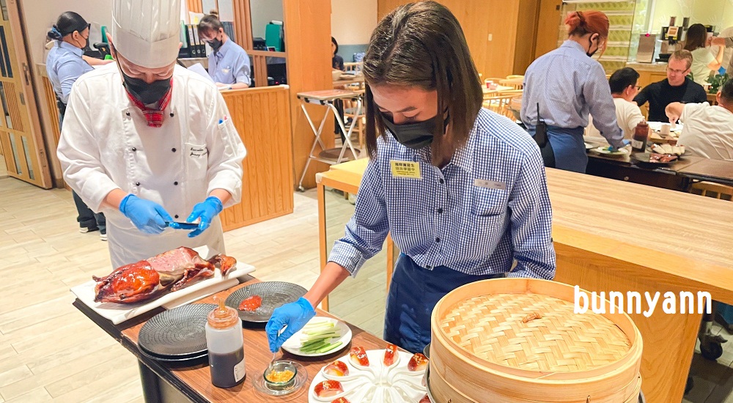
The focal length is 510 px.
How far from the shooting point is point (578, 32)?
3.25m

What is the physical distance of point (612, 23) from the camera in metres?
7.71

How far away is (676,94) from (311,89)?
353cm

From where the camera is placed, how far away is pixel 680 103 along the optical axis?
4484mm

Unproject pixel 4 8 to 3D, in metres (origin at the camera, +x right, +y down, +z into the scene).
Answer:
(-3.70, -1.97, 5.17)

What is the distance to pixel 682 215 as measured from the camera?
199 centimetres

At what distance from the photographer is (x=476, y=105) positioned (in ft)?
3.64

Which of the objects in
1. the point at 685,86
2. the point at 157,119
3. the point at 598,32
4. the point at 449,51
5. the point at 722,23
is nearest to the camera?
the point at 449,51

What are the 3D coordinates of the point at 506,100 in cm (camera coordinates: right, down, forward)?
(169, -122, 611)

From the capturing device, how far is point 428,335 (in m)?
1.39

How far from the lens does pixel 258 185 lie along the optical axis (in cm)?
457

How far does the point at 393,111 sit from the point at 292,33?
4.23 metres

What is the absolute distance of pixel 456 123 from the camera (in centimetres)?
109

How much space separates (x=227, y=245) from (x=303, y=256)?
0.67 m

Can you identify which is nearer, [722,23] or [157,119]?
[157,119]

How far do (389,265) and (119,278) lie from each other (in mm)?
1403

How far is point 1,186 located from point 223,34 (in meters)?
3.21

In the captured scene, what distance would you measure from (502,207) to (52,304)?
3152 millimetres

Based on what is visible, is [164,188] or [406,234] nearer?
[406,234]

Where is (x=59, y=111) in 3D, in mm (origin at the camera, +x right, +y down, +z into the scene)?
(-2655, -783, 4379)

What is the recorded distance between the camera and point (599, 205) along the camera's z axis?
212cm

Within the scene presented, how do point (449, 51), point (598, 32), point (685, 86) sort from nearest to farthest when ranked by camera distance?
point (449, 51)
point (598, 32)
point (685, 86)

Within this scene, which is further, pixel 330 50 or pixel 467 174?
pixel 330 50
